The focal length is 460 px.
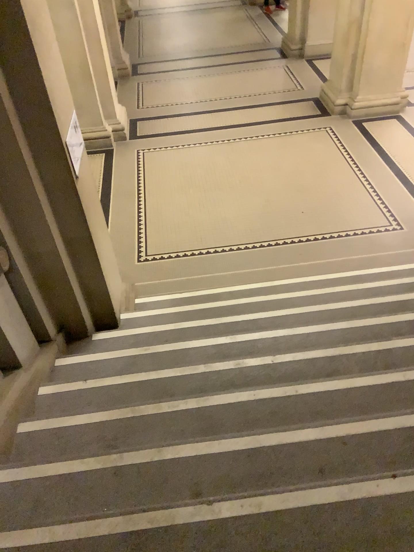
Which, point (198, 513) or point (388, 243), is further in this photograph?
point (388, 243)

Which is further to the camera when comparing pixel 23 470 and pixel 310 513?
pixel 23 470

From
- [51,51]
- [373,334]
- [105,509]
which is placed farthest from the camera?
[373,334]

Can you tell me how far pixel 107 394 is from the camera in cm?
244

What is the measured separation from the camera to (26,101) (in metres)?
2.25

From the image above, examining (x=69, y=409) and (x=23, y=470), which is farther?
(x=69, y=409)

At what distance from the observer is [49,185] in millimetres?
2611

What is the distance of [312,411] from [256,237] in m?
2.76

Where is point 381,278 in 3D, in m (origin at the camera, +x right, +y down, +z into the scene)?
(1.47, 0.07, 3.81)

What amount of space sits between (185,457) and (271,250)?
2.97 m

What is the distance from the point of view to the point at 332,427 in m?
1.97

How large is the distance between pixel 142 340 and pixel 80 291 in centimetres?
54

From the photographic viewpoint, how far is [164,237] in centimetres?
482

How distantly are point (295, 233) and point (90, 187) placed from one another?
7.92 ft

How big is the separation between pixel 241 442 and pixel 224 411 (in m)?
0.30

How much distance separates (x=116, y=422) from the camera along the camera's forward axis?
218 cm

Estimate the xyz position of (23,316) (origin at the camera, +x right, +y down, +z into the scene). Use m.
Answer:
(-1.07, 0.27, 2.67)

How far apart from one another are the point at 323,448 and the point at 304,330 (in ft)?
3.98

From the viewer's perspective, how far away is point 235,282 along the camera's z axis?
13.7 ft

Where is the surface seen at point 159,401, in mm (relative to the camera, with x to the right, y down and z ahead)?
(-239, 672, 2340)

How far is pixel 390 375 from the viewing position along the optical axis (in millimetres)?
2322

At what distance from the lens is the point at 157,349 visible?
2.95 metres

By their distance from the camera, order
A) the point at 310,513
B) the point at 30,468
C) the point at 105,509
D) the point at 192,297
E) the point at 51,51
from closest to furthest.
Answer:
the point at 310,513 < the point at 105,509 < the point at 30,468 < the point at 51,51 < the point at 192,297
